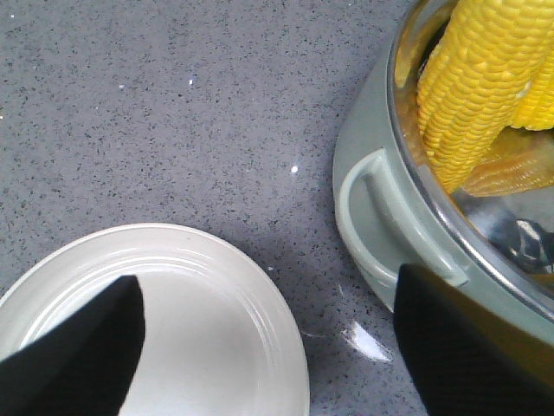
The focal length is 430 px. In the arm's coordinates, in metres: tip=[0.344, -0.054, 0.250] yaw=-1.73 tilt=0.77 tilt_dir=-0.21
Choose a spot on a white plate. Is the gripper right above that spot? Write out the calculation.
White plate: at (223, 351)
Spot straight below the gripper: (246, 336)
Gap right in the image ~ -0.015 m
Gap up in the image ~ -0.009 m
Image right, in the arm's axes = (cos(yaw), sin(yaw)) = (cos(-1.73), sin(-1.73)) = (-0.159, -0.987)
Image up, in the arm's axes = (-sin(yaw), cos(yaw)) = (0.987, -0.159)
Move = gap right * image right + gap up * image up = -0.015 * (-0.159, -0.987) + (-0.009) * (0.987, -0.159) = (-0.006, 0.016) m
New position = tip + move = (0.344, -0.054) + (-0.006, 0.016) = (0.338, -0.038) m
Length of the move = sqrt((-0.006)**2 + 0.016**2) = 0.017 m
Lined up (within 0.02 m)? 0.017 < 0.02, so yes
